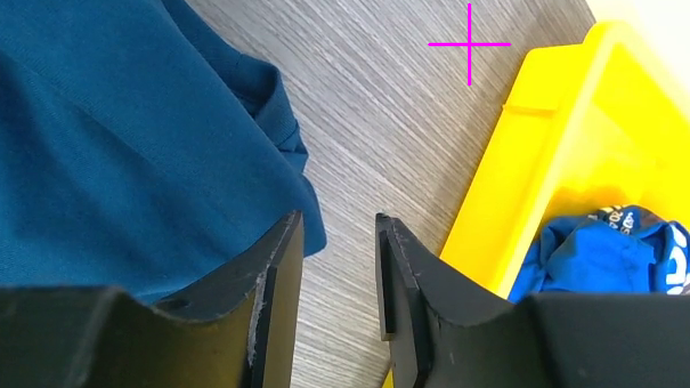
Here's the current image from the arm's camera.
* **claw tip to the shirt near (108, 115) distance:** 7.8 centimetres
